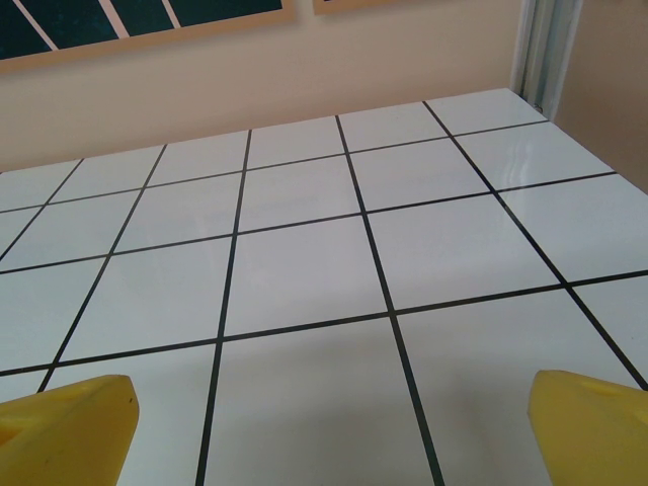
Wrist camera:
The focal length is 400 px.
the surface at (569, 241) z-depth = 25.0cm
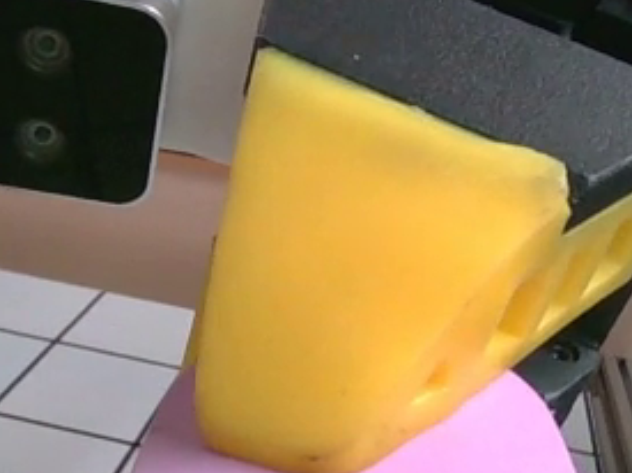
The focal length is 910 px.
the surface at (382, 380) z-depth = 7.9cm
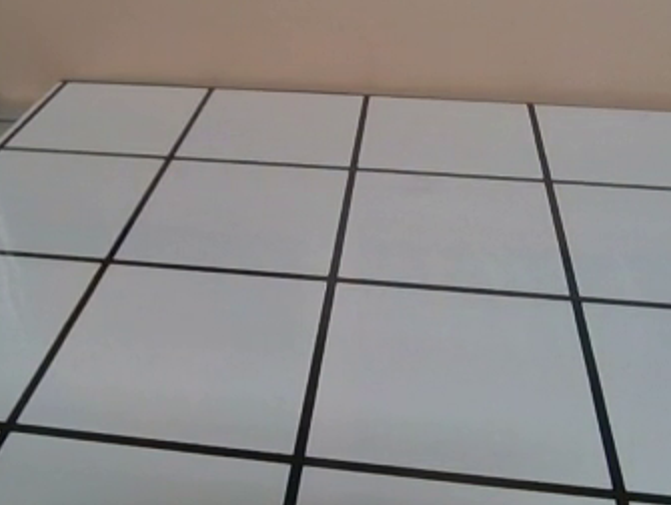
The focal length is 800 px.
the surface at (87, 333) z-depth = 30.4cm
